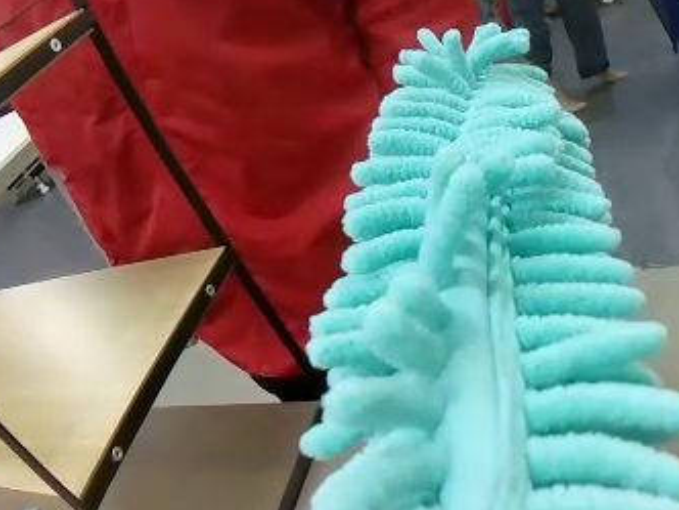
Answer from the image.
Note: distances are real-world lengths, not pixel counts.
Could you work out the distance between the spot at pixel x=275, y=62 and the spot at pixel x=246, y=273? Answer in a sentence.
The spot at pixel x=275, y=62 and the spot at pixel x=246, y=273 sit about 18.0 centimetres from each other.
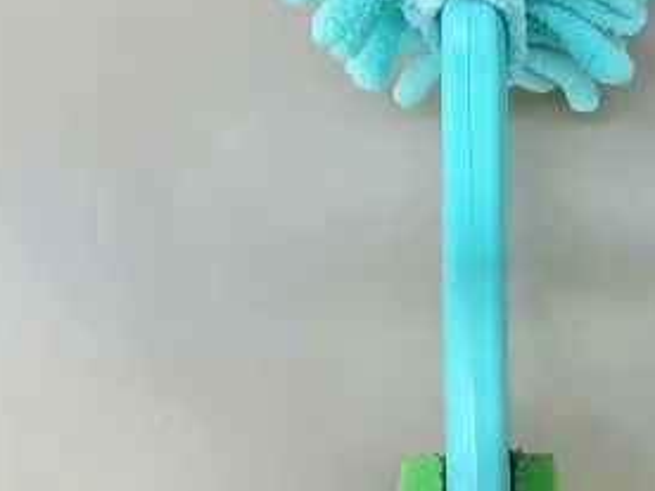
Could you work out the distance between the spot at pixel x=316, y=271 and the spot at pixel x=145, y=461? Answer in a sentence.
The spot at pixel x=316, y=271 and the spot at pixel x=145, y=461 sit about 8.2 centimetres from each other.
